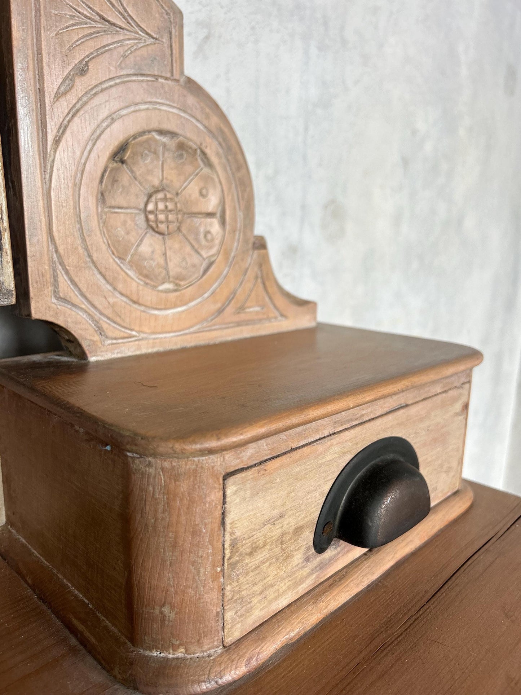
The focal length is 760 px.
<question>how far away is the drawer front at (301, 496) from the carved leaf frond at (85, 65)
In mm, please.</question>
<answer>264 mm</answer>
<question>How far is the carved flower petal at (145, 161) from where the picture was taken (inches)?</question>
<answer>18.1 in</answer>
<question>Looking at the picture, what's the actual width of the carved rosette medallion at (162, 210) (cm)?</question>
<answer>10.0 cm</answer>
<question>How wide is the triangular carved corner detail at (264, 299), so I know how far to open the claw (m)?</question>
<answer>0.060 m</answer>
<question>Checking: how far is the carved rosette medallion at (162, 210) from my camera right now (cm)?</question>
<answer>47.0 cm</answer>
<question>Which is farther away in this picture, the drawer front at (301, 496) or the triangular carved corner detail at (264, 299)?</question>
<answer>The triangular carved corner detail</answer>
